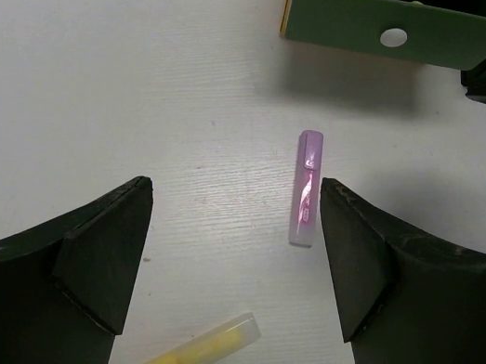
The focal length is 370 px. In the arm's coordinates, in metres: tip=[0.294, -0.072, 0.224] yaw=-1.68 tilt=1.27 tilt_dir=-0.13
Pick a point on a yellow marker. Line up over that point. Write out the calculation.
Yellow marker: at (204, 346)
Going straight down, the gripper lands at: (222, 247)
Gap right in the picture ≈ -0.013 m
Gap up in the picture ≈ -0.085 m
Picture right, in the arm's axes = (cos(yaw), sin(yaw)) = (cos(-1.68), sin(-1.68)) = (-0.109, -0.994)
Picture up, in the arm's axes = (-sin(yaw), cos(yaw)) = (0.994, -0.109)
Move = gap right × picture right + gap up × picture up = -0.013 × (-0.109, -0.994) + (-0.085) × (0.994, -0.109) = (-0.083, 0.022) m
Target = tip + move = (0.294, -0.072) + (-0.083, 0.022) = (0.211, -0.050) m
Distance to move = √((-0.083)² + 0.022²) = 0.086 m
Lined up before the move (within 0.02 m)? 0.086 ≥ 0.02, so no
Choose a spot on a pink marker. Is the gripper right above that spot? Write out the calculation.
Pink marker: at (306, 188)
Going straight down, the gripper lands at: (222, 247)
Gap right in the picture ≈ 0.081 m
Gap up in the picture ≈ 0.056 m
Picture right, in the arm's axes = (cos(yaw), sin(yaw)) = (cos(-1.68), sin(-1.68)) = (-0.109, -0.994)
Picture up, in the arm's axes = (-sin(yaw), cos(yaw)) = (0.994, -0.109)
Move = gap right × picture right + gap up × picture up = 0.081 × (-0.109, -0.994) + 0.056 × (0.994, -0.109) = (0.047, -0.087) m
Target = tip + move = (0.294, -0.072) + (0.047, -0.087) = (0.341, -0.159) m
Distance to move = √(0.047² + (-0.087)²) = 0.099 m
Lined up (within 0.02 m)? 0.099 ≥ 0.02, so no
